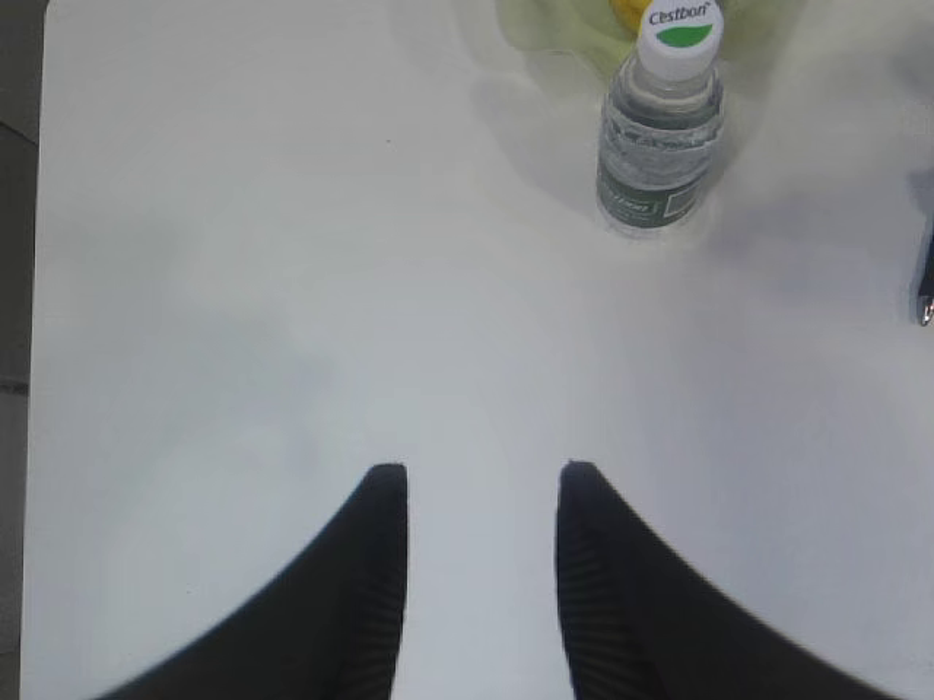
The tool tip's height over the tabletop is 308 mm.
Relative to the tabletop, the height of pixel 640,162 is 100 mm.
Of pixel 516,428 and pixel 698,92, pixel 516,428 is lower.
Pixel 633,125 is 123 mm above the tabletop.
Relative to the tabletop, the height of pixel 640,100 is 139 mm.
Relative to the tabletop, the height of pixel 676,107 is 139 mm.
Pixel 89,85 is 0 mm above the tabletop.
